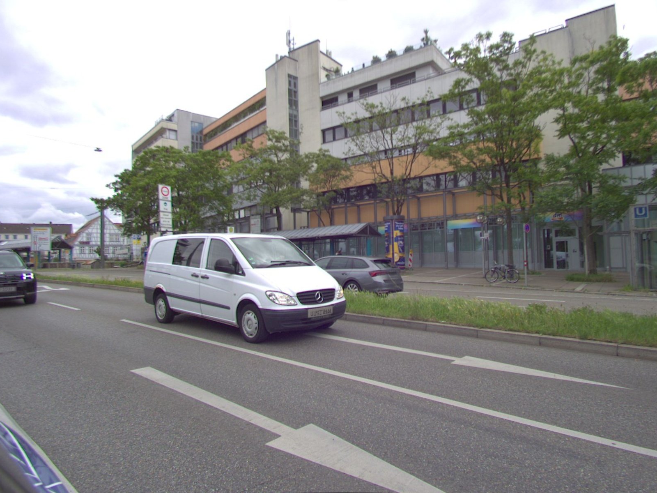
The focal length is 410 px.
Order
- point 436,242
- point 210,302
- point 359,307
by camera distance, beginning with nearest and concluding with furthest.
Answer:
point 210,302
point 359,307
point 436,242

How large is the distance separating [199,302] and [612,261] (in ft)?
100

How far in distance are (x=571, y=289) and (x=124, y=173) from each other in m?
44.2

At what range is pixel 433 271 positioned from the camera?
12.0 m

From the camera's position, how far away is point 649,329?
561 cm

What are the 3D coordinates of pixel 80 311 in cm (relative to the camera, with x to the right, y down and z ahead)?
(-668, 169, 1137)

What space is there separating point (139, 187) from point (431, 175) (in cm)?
2731

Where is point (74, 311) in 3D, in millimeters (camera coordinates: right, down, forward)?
(-6789, 1688, 11260)

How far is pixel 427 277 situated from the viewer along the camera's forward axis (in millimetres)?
11745

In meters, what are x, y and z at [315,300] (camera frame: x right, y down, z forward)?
(-0.23, 1.01, 7.93)

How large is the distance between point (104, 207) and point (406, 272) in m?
44.5

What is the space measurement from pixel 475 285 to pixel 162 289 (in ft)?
54.4

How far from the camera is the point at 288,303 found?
290 inches

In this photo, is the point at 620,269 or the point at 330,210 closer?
the point at 620,269

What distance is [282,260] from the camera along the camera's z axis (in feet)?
28.2

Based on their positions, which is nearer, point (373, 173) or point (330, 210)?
point (330, 210)

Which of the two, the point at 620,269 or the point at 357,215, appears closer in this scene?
the point at 620,269

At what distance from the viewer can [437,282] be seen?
12.3 m

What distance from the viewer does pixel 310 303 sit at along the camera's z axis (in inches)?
307

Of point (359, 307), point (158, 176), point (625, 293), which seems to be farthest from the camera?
point (158, 176)

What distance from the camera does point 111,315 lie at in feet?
33.8

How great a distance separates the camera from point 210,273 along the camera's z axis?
25.1 feet

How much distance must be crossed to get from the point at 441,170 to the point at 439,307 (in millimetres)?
30139
